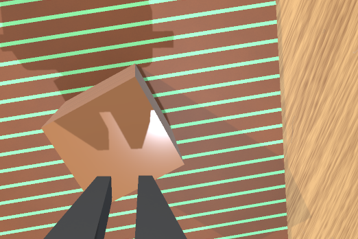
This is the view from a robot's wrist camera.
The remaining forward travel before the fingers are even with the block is 3 cm.
